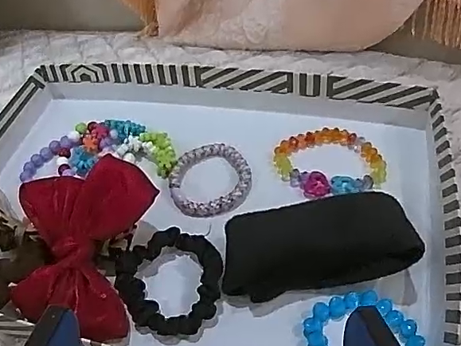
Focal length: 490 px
Give the pixel coordinates of the black scrunchie.
(173, 282)
Where in the image do you see the black cloth roll, and how far from the camera (in mm)?
(320, 246), 253 mm
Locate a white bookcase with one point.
I don't see the white bookcase anywhere in the frame.
Give the pixel coordinates of a red bow.
(85, 238)
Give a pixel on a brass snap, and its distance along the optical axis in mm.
There isn't a brass snap in this view.
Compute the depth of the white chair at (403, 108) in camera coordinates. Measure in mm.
I'd need a view that shows the white chair, and this one doesn't.
Give a pixel on the striped tray, and its distance along the optical axis in mm.
(447, 174), 274 mm
